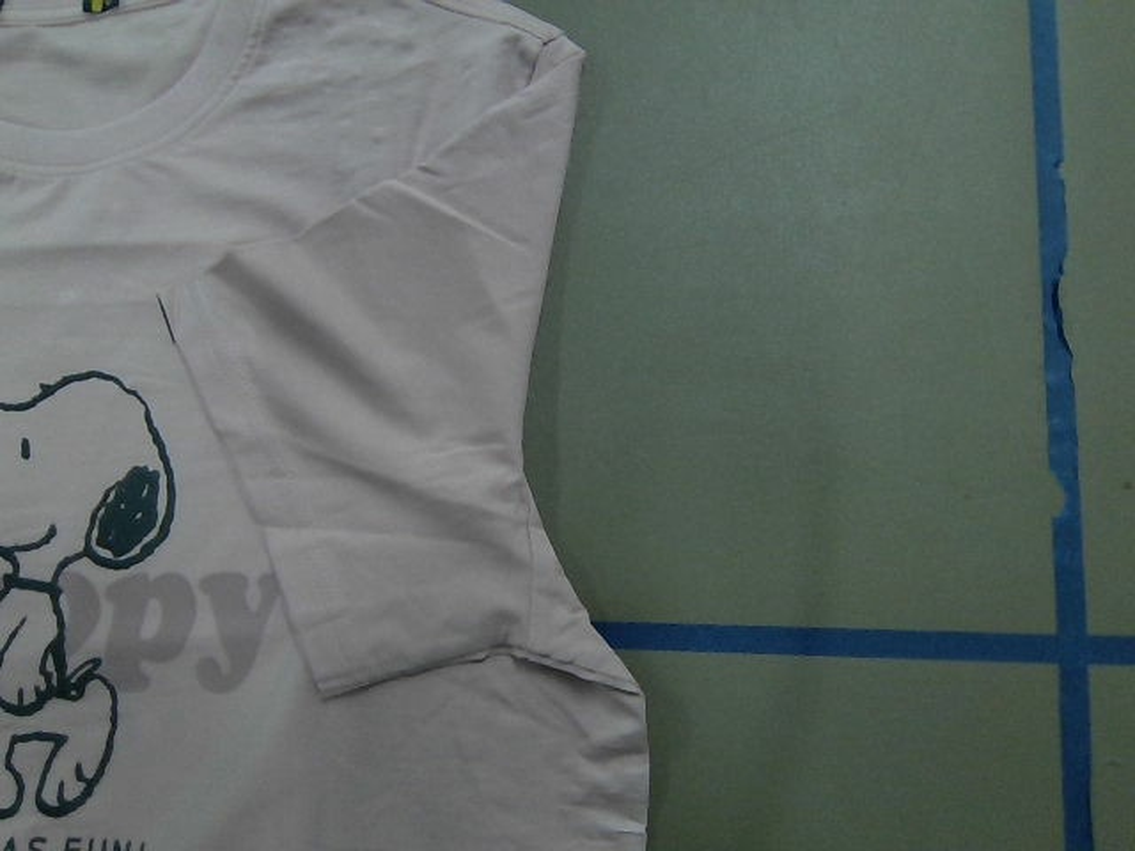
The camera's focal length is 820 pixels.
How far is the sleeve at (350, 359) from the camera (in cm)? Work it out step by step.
True size: about 14.0 cm
Opposite edges: (180, 349), (527, 370)
Apparent size = sqrt((527 - 180)^2 + (370 - 349)^2) = 348 px
Distance = focal length * true size / apparent size = 820 * 14.0 / 348 = 33.0 cm
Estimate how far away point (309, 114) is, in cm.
33.7
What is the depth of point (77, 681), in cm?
31.4
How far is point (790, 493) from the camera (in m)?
0.299
